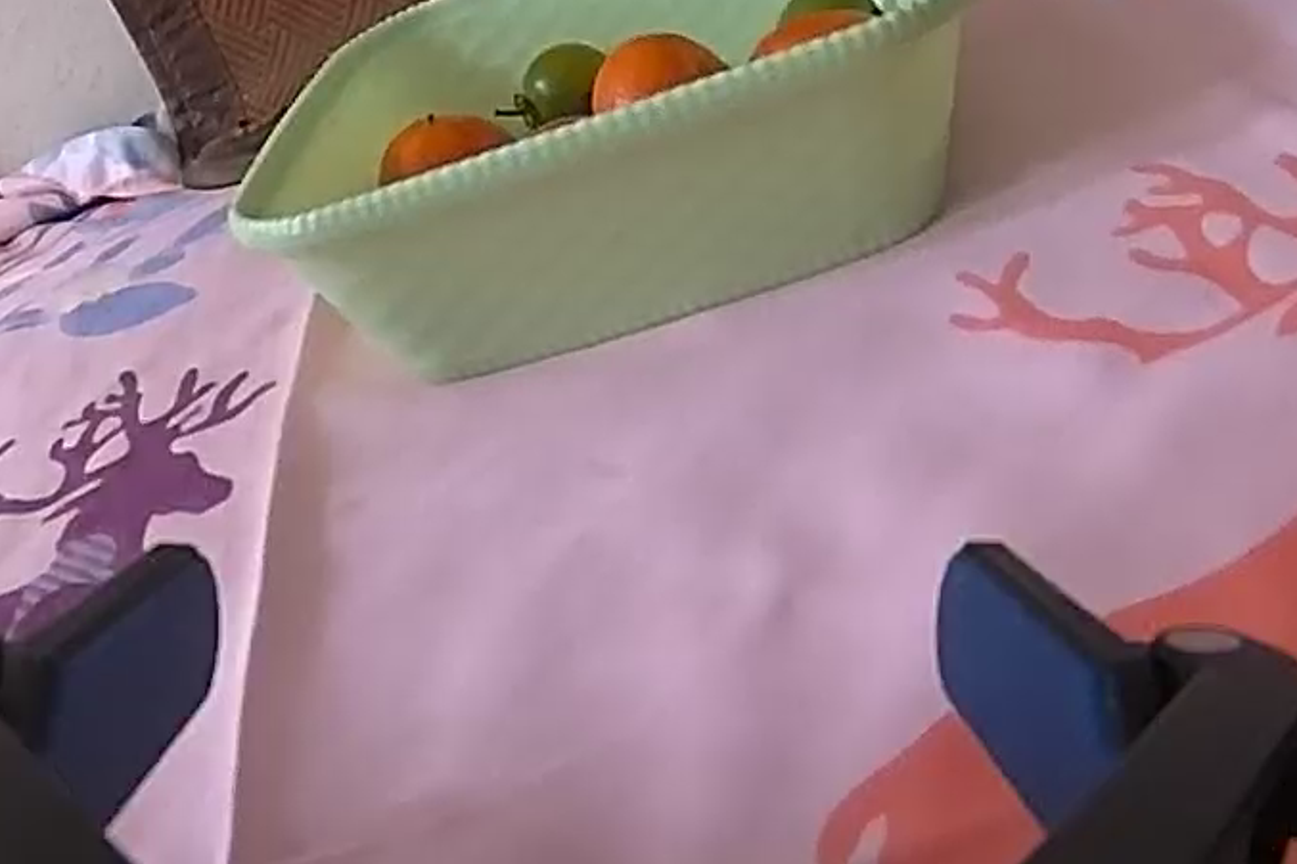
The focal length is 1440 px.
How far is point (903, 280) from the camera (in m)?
0.28
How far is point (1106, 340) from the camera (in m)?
0.23
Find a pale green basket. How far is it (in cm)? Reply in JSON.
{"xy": [748, 181], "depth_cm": 27.7}
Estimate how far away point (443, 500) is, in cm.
27.0
